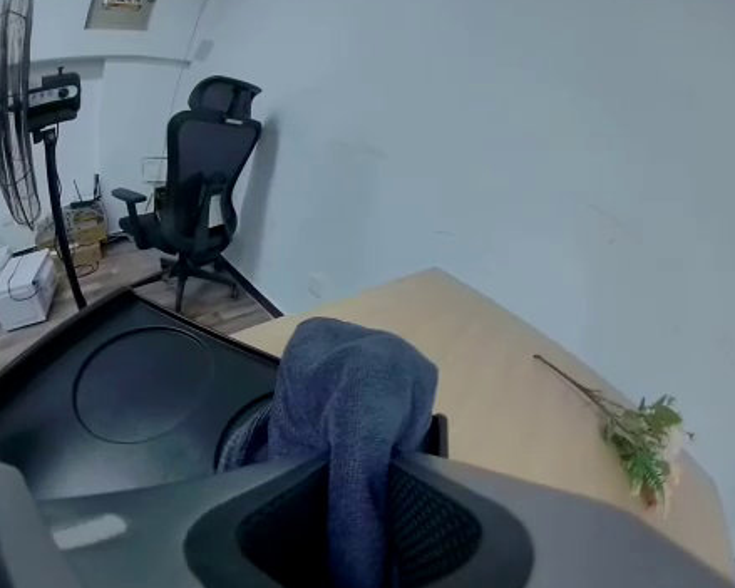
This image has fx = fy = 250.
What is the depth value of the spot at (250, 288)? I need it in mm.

1539 mm

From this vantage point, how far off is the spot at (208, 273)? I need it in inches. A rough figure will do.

58 in

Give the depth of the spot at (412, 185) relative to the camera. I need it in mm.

792 mm

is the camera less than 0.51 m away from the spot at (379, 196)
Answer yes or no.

no

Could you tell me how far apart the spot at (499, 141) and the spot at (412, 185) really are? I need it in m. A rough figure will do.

0.29 m

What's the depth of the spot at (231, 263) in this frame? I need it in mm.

1627 mm

